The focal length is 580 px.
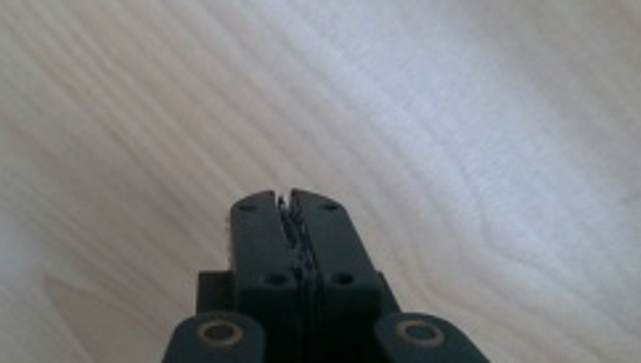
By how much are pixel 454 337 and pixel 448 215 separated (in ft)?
0.45

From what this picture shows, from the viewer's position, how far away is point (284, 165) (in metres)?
0.20

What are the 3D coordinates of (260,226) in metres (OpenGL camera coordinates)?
(-0.011, -0.008, -0.103)

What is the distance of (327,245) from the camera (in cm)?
9.4

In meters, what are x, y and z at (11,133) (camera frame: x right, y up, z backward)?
(-0.110, 0.017, -0.194)

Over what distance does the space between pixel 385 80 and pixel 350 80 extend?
1.2 cm

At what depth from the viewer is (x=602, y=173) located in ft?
0.70

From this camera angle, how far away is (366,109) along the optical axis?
0.20m

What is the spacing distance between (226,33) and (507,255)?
0.12m

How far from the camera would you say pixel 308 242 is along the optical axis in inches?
3.79

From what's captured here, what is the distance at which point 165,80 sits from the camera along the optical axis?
19.8 centimetres

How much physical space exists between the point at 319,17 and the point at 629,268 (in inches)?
5.44

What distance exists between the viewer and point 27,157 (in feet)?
0.64

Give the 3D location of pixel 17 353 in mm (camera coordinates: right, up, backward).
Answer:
(-112, -64, -197)

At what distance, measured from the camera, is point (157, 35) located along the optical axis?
197 mm

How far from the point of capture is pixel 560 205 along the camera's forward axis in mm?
212

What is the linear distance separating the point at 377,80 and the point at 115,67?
0.09 metres

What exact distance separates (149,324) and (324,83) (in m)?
0.11
